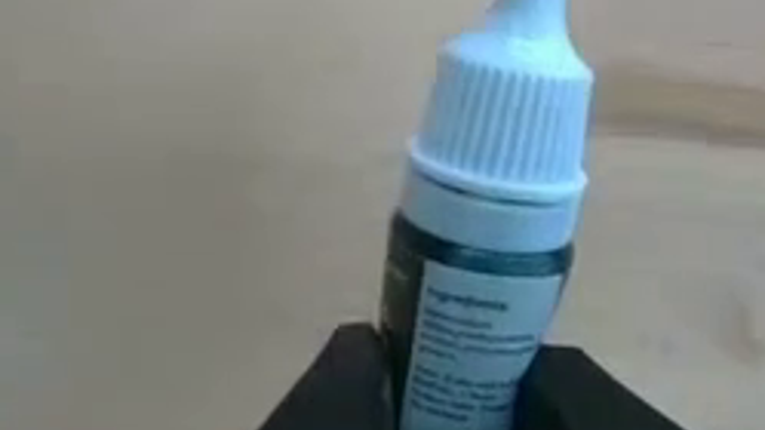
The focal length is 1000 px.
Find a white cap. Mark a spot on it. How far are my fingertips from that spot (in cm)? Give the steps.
Where the fingertips would meet: at (463, 377), depth ≈ 11.0 cm
White cap: at (502, 136), depth ≈ 8.7 cm
Forward = object depth − fingertip depth = 8.7 − 11.0 = -2.3 cm
Right of the fingertips ≈ 0.1 cm
Down from the fingertips ≈ -2.5 cm
Distance = √(forward² + right² + down²) = √((-2.3)² + 0.1² + (-2.5)²) = 3.4 cm
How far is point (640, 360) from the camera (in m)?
0.17
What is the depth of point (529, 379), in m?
0.09
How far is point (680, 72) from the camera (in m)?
0.16
